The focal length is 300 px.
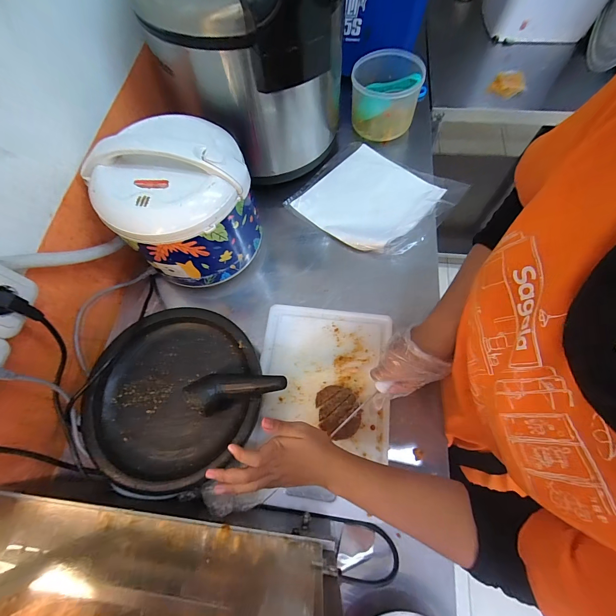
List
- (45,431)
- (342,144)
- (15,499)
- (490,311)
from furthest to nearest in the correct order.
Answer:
(342,144)
(45,431)
(15,499)
(490,311)

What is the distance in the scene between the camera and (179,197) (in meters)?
0.45

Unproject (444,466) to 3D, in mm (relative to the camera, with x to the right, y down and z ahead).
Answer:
(226, 262, 496)

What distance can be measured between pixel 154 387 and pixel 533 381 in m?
0.54

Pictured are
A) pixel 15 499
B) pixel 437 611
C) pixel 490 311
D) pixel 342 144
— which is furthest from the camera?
pixel 342 144

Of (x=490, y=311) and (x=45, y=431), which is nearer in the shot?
(x=490, y=311)

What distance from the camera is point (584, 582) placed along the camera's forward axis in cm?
22.1

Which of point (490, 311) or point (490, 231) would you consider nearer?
point (490, 311)

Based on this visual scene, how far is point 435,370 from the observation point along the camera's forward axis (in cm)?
42.0

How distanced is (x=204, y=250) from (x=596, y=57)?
1043mm

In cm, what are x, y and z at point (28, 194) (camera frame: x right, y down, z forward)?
(-40.4, -16.4, 43.4)

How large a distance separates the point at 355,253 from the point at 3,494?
0.67 m

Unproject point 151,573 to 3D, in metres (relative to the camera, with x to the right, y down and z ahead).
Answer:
(-0.161, 0.273, 0.308)

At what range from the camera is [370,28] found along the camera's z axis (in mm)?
710

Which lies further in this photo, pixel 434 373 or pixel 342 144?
pixel 342 144

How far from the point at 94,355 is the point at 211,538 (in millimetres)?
390

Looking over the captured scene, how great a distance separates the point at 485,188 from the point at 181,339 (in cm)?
161.2

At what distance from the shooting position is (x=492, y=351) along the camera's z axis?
0.31 m

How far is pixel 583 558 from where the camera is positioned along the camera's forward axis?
0.23m

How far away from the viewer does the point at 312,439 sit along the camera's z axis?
41.2cm

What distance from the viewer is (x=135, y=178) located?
1.518ft

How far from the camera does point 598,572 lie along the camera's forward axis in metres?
0.22

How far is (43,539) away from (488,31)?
1427 mm
